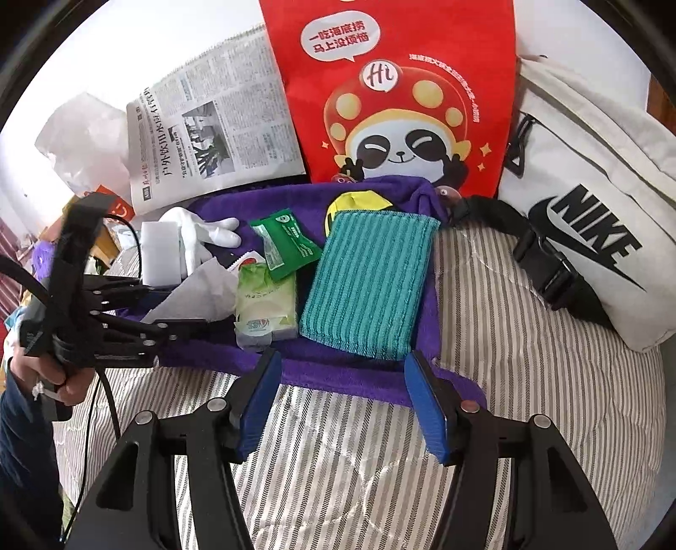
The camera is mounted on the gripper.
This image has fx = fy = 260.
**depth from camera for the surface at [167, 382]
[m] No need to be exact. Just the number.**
0.21

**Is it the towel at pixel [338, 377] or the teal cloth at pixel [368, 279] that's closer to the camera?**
towel

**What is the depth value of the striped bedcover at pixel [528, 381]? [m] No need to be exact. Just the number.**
0.16

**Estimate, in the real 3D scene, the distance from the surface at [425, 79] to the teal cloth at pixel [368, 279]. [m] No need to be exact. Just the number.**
0.19

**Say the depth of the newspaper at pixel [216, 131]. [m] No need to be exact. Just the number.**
0.25

